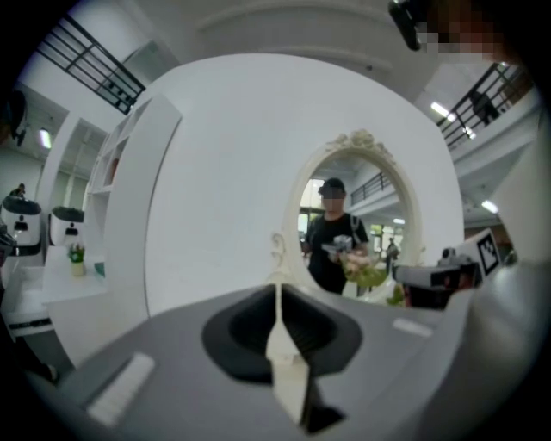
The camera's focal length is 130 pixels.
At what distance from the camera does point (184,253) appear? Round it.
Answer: 20 inches
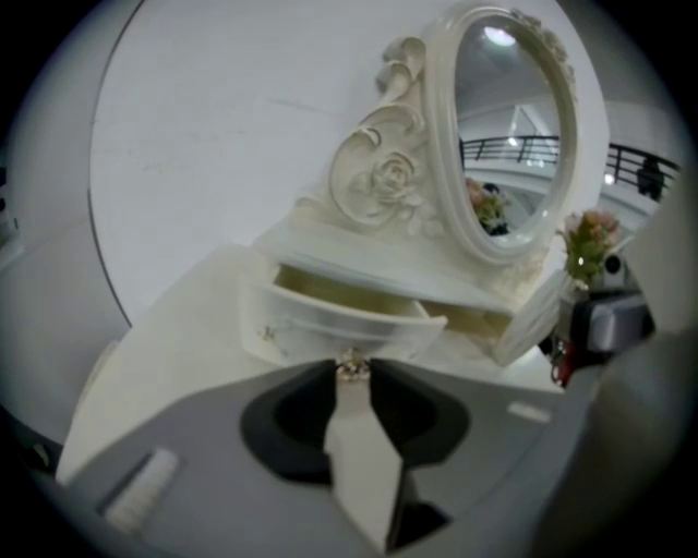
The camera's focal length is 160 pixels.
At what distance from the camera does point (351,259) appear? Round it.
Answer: 6 inches
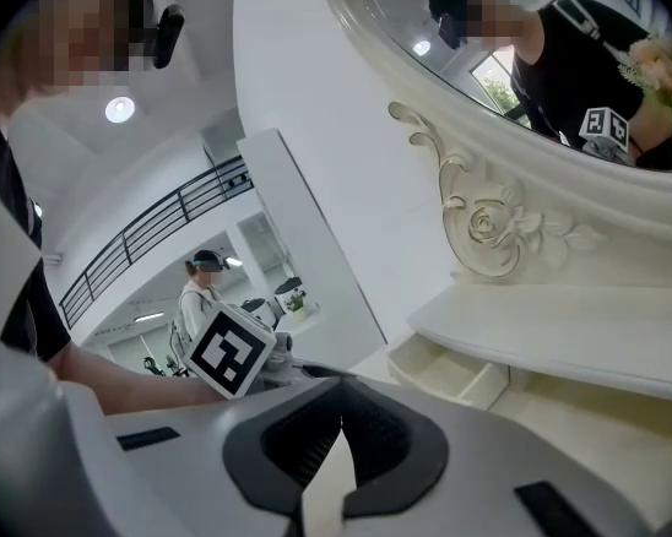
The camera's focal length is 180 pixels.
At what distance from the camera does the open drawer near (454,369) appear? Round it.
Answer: 8 inches
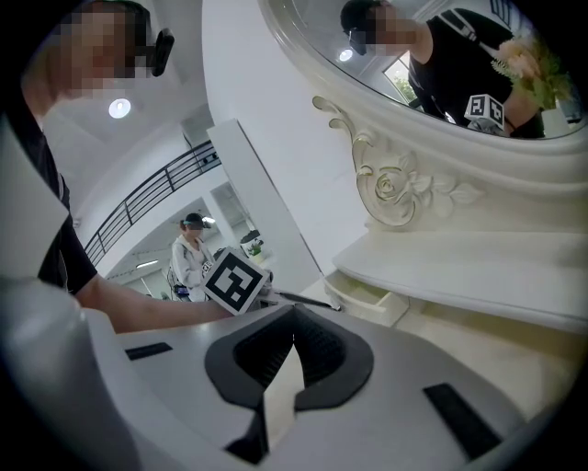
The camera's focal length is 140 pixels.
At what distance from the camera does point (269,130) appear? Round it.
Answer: 21 inches
